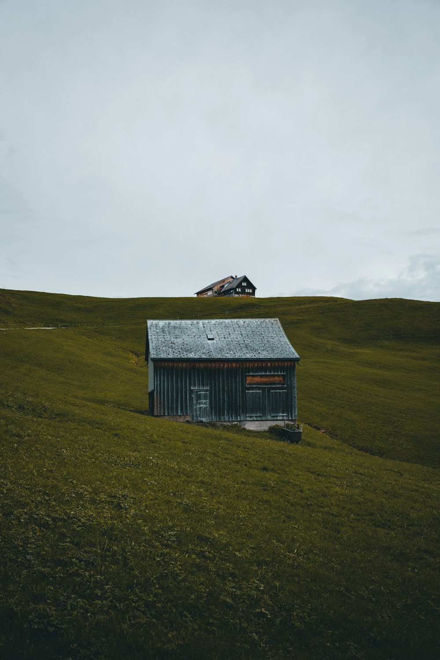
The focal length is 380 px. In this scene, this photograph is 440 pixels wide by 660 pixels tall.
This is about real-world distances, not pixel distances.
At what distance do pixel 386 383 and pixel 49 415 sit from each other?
4469cm

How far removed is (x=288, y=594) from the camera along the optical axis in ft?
31.3

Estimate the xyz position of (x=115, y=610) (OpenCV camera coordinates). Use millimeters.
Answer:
(-2203, 5888, 8039)

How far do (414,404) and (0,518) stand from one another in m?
43.8

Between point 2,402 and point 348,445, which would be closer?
point 2,402

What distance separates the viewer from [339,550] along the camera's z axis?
40.4 feet

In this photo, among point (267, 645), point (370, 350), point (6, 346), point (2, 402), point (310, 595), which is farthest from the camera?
point (370, 350)

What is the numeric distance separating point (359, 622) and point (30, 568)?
7713 mm

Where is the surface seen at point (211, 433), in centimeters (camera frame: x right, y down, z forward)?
(-57, 720, 2673)

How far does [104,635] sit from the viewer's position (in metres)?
7.33

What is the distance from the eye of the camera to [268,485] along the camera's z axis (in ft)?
57.1

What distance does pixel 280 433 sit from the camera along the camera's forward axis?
31.5 metres

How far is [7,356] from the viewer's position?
151ft

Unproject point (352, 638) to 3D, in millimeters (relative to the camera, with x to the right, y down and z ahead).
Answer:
(2947, 6857, 8508)

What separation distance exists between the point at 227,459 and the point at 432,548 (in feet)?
33.1

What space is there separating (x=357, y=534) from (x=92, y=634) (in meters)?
9.86

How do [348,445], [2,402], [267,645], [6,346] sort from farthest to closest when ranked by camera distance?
[6,346]
[348,445]
[2,402]
[267,645]

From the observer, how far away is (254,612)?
8727 mm

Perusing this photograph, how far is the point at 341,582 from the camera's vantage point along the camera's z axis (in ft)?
34.4

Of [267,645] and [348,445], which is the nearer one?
[267,645]

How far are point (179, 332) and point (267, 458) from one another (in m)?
17.7

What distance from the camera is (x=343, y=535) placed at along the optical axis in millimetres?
13445
